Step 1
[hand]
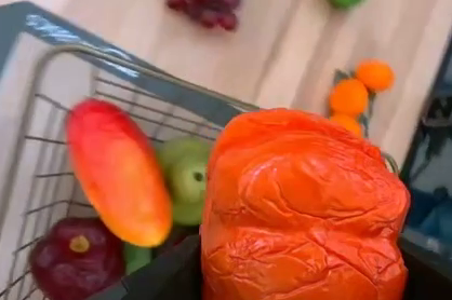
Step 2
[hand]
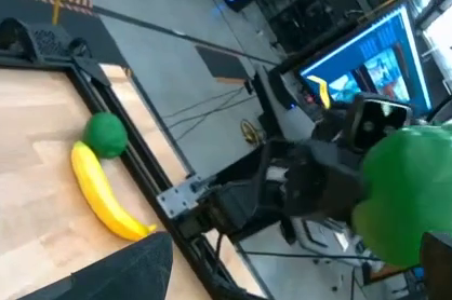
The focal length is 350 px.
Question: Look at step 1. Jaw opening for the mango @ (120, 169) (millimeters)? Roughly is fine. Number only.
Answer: 54

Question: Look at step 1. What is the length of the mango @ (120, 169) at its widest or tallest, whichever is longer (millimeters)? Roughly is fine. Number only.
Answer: 118

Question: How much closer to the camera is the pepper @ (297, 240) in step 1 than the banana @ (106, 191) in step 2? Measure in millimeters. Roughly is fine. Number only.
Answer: 454

